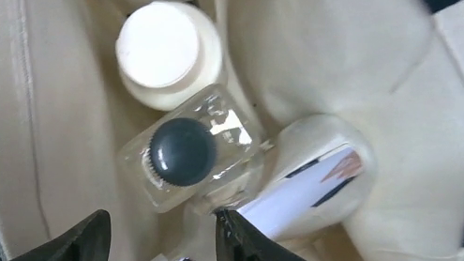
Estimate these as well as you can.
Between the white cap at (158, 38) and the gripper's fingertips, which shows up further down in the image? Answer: the gripper's fingertips
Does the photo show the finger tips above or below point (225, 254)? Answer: above
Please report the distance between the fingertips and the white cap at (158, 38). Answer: ~4.3 in
